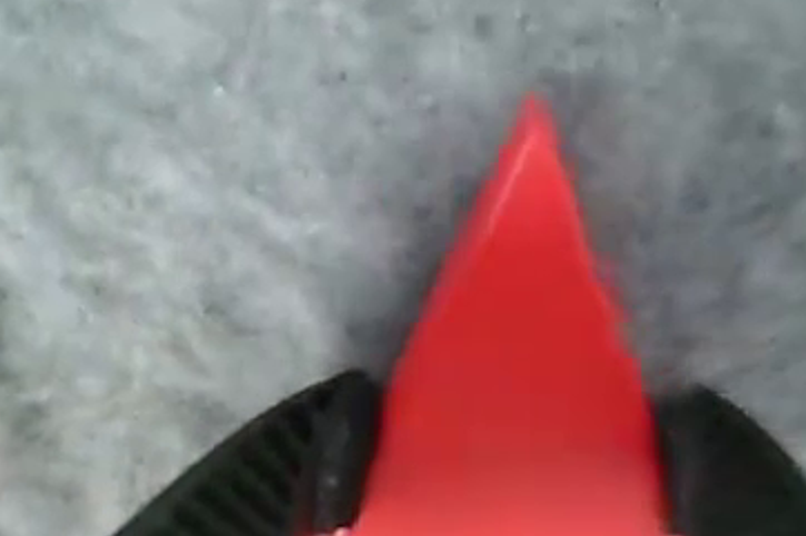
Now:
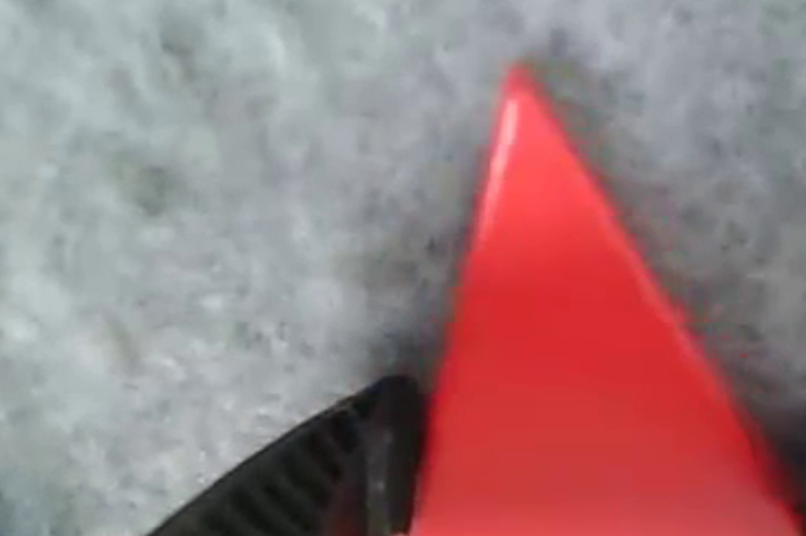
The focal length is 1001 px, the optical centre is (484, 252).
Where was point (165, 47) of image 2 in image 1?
[208, 316]
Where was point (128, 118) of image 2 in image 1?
[181, 376]
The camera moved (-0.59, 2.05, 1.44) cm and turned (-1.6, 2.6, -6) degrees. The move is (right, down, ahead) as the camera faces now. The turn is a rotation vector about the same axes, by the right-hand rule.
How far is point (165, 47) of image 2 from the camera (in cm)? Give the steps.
Same point in image 1: (208, 316)
Lens distortion: small
Without the rotation = (208, 316) rotated by (1.6, -2.6, 6) degrees = (155, 257)
Disparity in y = 257 - 47 = 210 px
Pixels from centre = 257 - 252 = 5 px
Depth = (focal length * move down - pixels from centre * move ahead) / disparity = (1001 * 2.05 - 5 * 1.44) / 210 = (2052.05 - 7.2) / 210 = 2044.85 / 210 = 9.7 cm
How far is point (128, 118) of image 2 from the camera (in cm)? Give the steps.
Same point in image 1: (181, 376)
Lens distortion: small
Without the rotation = (181, 376) rotated by (1.6, -2.6, 6) degrees = (122, 314)
Disparity in y = 314 - 118 = 196 px
Pixels from centre = 314 - 252 = 62 px
Depth = (focal length * move down - pixels from centre * move ahead) / disparity = (1001 * 2.05 - 62 * 1.44) / 196 = (2052.05 - 89.28) / 196 = 1962.77 / 196 = 10.0 cm
